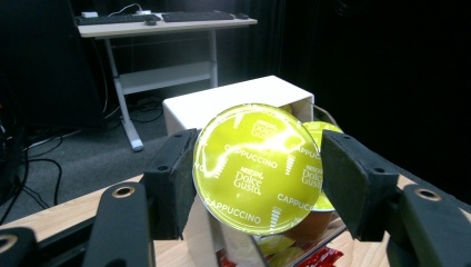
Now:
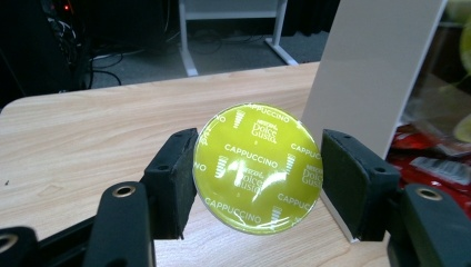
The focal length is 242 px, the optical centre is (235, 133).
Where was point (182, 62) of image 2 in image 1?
[126, 134]
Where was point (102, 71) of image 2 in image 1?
[39, 159]
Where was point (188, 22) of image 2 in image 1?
[127, 96]
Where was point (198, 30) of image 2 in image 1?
[139, 100]
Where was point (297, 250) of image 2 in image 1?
out of view
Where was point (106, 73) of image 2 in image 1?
[43, 161]
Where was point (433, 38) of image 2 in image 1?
hidden
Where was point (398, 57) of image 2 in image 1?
[201, 208]
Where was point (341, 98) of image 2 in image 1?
[193, 221]
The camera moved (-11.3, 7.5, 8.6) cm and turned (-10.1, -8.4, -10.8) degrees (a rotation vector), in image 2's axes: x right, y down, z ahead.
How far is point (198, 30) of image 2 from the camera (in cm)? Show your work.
In image 1: (139, 100)
Lens distortion: small
With the camera's turn undone = (139, 100) rotated by (10.1, 8.4, 10.8) degrees = (186, 43)
Disparity in y = 43 − 30 = 13 px
Pixels from centre = 43 − 133 = -90 px
Depth = (focal length × move down − pixels from centre × move ahead) / disparity = (242 × 7.5 − (-90) × 8.6) / 13 = (1815 − (-774)) / 13 = 2589 / 13 = 199.2 cm
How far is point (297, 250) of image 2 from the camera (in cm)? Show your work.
In image 1: out of view, so can't triangulate
Depth by eye ≈ 22.6 cm
